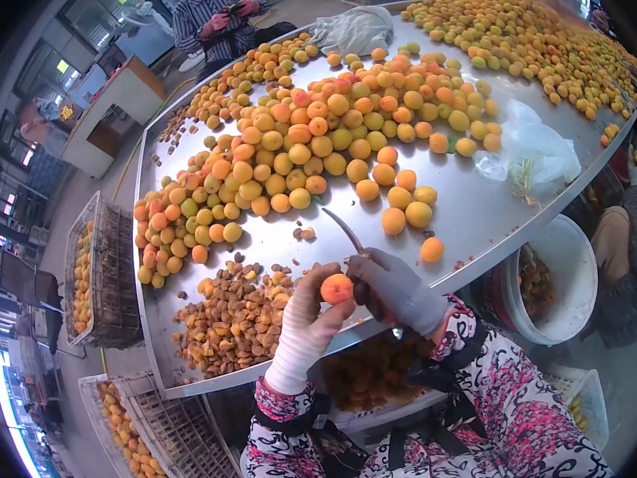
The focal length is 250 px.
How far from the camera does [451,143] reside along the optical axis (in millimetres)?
458

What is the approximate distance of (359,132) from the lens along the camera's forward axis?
1.549ft

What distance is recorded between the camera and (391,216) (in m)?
0.412

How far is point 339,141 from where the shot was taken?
46.4 centimetres

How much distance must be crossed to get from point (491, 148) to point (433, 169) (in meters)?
0.149

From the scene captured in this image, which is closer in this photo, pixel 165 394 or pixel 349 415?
pixel 165 394

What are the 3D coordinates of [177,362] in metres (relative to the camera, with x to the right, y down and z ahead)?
(-0.350, 0.301, 0.472)

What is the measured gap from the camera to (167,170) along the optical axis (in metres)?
0.719

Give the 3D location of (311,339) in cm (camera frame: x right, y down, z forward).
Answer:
(-0.8, 11.3, 25.9)

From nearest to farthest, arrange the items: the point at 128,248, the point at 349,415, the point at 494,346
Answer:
the point at 494,346 → the point at 349,415 → the point at 128,248

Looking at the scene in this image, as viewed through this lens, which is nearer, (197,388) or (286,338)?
(286,338)

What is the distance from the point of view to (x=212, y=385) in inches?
14.88

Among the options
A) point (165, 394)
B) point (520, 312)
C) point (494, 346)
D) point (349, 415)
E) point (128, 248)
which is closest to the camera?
point (494, 346)

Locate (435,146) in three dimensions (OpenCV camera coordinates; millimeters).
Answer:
(236, -189, 430)

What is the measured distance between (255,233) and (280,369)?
324 mm

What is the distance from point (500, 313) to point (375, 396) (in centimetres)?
38.0

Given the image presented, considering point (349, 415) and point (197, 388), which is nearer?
point (197, 388)

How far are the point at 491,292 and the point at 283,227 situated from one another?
0.562 m

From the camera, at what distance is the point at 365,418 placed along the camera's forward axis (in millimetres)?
454

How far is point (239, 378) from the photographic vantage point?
0.373m

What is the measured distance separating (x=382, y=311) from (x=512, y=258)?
342mm

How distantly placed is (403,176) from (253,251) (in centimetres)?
34.0

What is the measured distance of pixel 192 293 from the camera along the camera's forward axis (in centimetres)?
52.2
